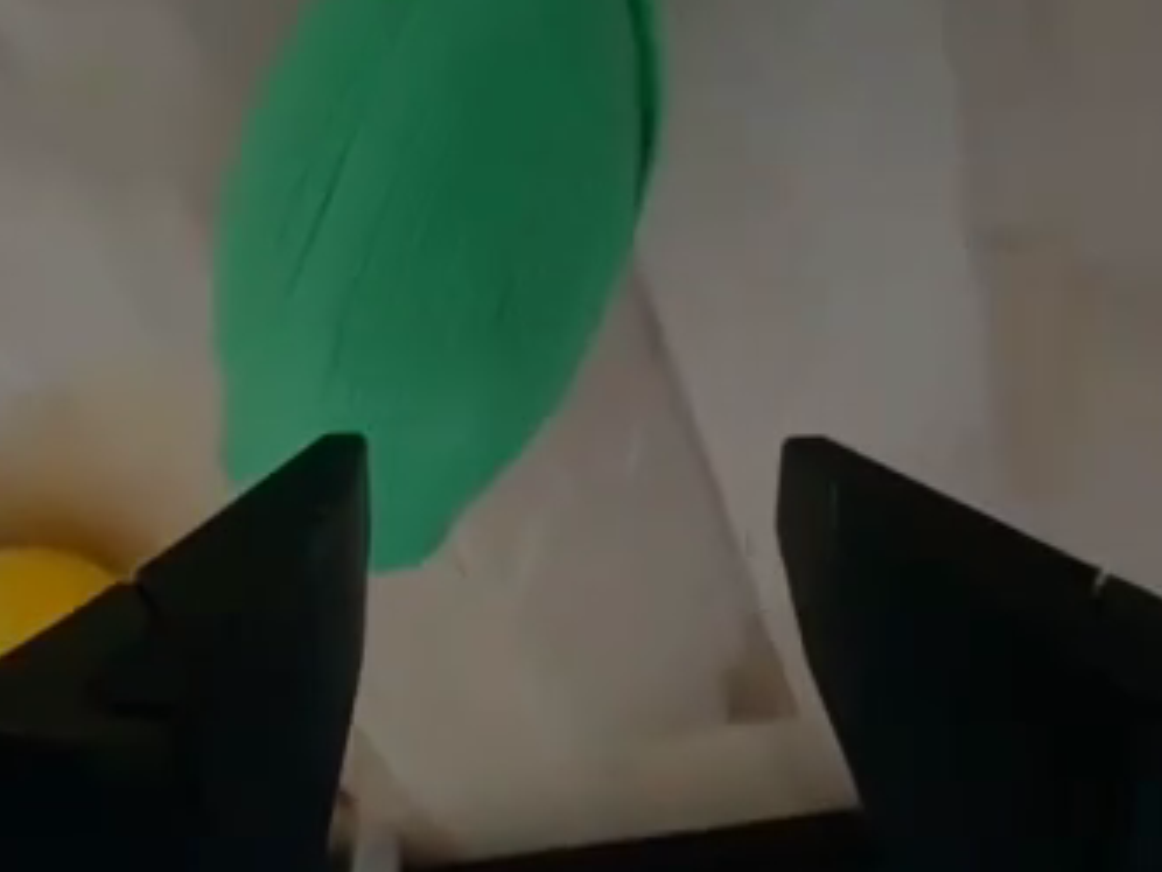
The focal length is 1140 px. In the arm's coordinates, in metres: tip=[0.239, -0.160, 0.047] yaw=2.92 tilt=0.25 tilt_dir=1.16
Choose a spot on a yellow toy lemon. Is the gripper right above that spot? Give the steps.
Yellow toy lemon: pixel (1, 593)
Going straight down, the gripper lands at: (573, 346)
Error right in the picture ≈ -0.093 m
Error up in the picture ≈ -0.069 m
Picture right, in the arm's axes = (cos(yaw), sin(yaw)) = (cos(2.92), sin(2.92)) = (-0.976, 0.220)
Picture up, in the arm's axes = (-sin(yaw), cos(yaw)) = (-0.220, -0.976)
Move = error right × picture right + error up × picture up = -0.093 × (-0.976, 0.220) + (-0.069) × (-0.220, -0.976) = (0.106, 0.047) m
New position = tip + move = (0.239, -0.160) + (0.106, 0.047) = (0.345, -0.113) m
Distance to move = √(0.106² + 0.047²) = 0.116 m
Lined up (within 0.02 m)? 0.116 ≥ 0.02, so no
